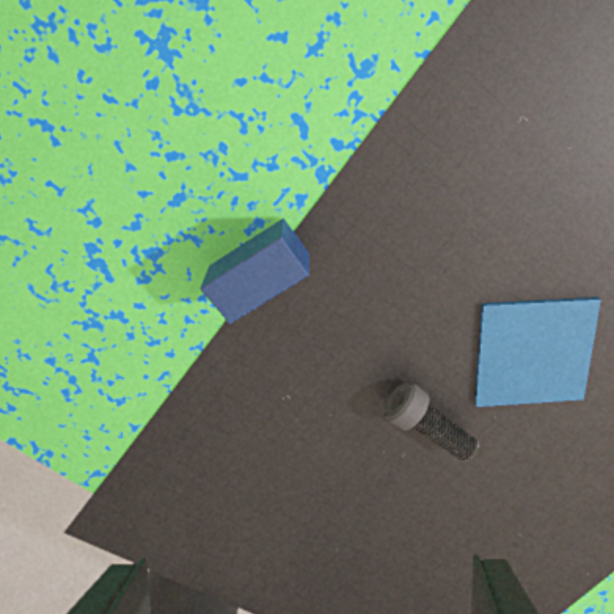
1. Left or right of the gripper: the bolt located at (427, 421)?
right
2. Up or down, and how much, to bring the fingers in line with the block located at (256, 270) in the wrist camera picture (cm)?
3.7 up
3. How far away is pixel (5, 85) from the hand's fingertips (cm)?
33.2
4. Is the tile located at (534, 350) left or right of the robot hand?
right
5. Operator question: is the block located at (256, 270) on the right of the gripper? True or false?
False.
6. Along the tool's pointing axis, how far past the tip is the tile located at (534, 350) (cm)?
30.7
